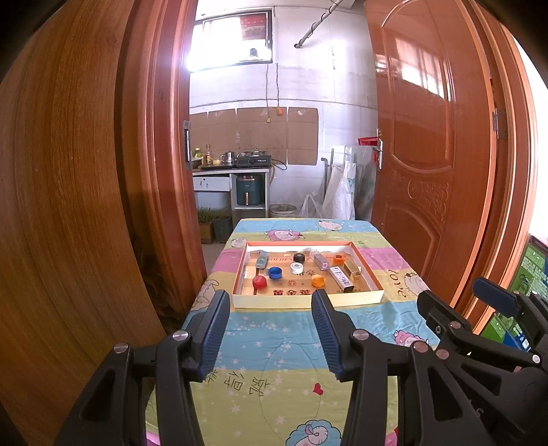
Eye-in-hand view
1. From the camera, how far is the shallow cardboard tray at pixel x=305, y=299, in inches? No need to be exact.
15
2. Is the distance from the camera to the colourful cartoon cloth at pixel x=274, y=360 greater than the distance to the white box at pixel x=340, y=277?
No.
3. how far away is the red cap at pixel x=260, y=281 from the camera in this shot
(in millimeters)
437
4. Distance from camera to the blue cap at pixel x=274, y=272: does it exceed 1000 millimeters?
No.
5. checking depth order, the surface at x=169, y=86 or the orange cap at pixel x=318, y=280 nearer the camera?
surface at x=169, y=86
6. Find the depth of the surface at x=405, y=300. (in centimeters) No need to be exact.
38
